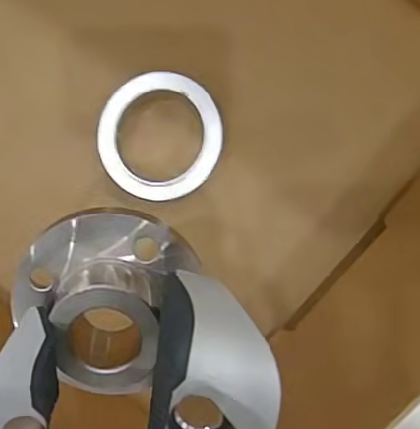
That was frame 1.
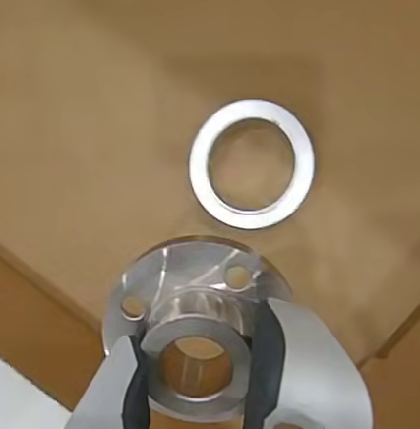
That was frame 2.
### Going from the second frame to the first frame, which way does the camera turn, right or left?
Right

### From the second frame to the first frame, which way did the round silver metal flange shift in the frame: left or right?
Left

